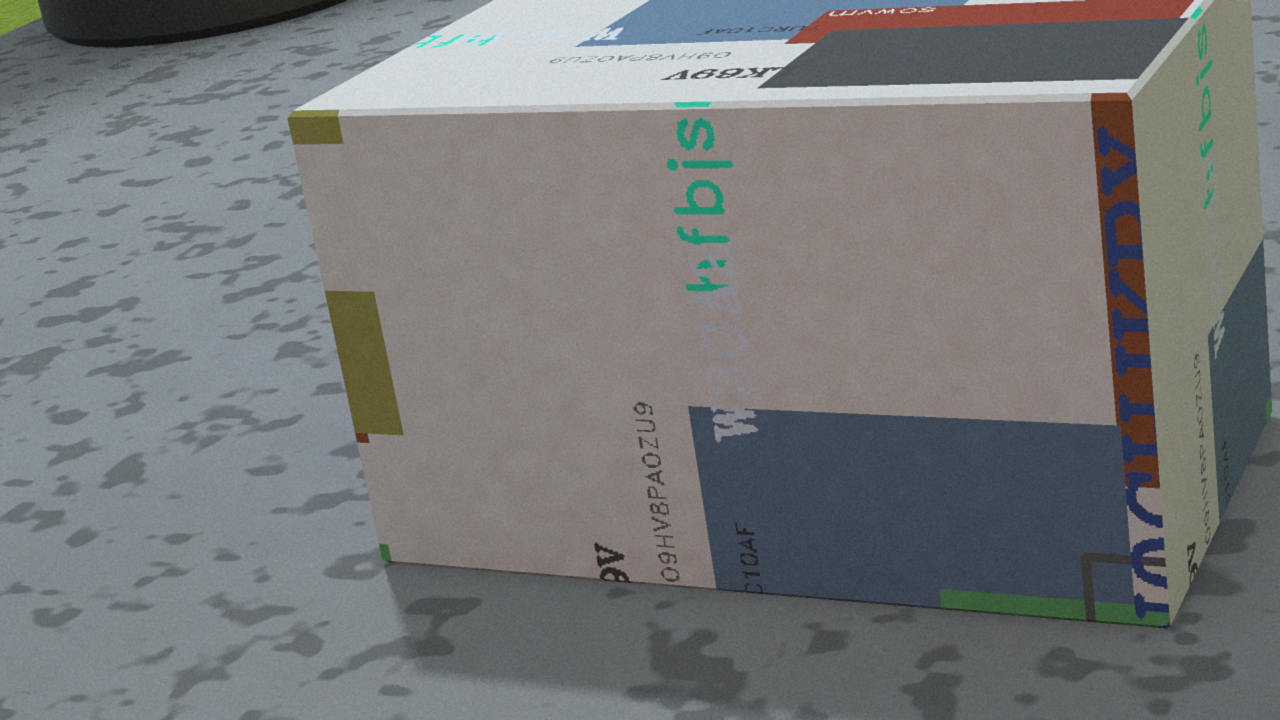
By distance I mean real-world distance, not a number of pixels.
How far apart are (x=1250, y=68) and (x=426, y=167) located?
125 mm

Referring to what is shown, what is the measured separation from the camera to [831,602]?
1.076 ft

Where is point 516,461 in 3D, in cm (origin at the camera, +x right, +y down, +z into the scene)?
(-1.9, 1.5, 34.2)

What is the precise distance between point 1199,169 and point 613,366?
87mm

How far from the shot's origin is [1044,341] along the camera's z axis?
297 millimetres

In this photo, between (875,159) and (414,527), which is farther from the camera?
(414,527)

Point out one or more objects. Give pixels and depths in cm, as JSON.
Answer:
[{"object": "box", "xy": [805, 295], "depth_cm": 30.9}]

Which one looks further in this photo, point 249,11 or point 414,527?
point 249,11

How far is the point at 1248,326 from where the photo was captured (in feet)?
1.131

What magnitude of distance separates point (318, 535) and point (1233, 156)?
15.9 cm

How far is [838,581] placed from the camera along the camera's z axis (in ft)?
1.069

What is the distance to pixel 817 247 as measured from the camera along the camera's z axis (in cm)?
30.5

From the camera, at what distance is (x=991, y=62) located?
30.1 centimetres

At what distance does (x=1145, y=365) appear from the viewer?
292 millimetres

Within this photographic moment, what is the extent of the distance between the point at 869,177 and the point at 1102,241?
3.2cm

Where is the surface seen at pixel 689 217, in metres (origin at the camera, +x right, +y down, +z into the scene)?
(0.007, -0.020, 0.312)

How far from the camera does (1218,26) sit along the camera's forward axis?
0.320 metres
